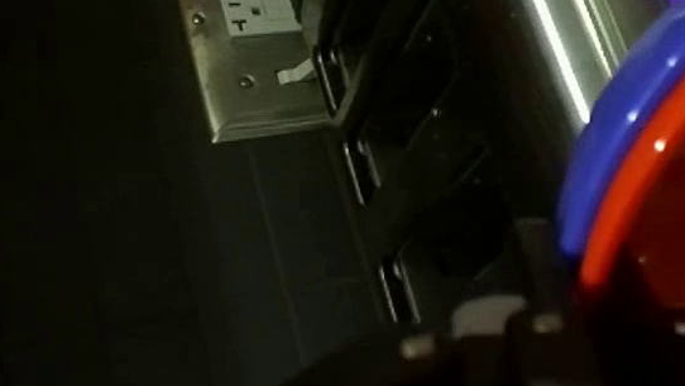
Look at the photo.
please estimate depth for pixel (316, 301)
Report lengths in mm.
approx. 493 millimeters
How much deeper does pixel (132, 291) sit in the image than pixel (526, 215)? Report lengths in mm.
approx. 160 millimeters
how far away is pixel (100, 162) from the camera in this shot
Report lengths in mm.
approx. 497 millimeters
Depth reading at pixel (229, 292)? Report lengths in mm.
approx. 483 millimeters
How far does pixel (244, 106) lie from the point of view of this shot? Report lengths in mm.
approx. 530 millimeters
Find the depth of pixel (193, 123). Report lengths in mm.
approx. 520 millimeters
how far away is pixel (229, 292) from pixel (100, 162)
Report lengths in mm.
approx. 97 millimeters
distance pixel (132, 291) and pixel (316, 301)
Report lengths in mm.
approx. 94 millimeters
